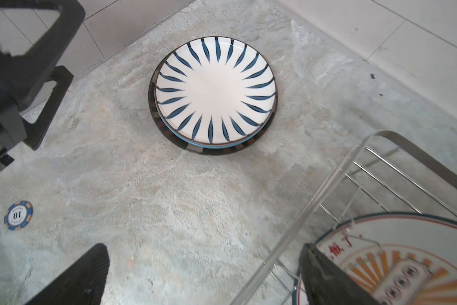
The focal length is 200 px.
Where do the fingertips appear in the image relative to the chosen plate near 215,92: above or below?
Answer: below
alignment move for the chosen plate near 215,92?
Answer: right 0.024 m and up 0.004 m
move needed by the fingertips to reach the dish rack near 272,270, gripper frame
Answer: right 0.098 m, down 0.182 m and forward 0.106 m
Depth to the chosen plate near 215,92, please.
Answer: 0.337 m
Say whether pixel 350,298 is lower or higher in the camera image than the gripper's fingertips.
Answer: lower
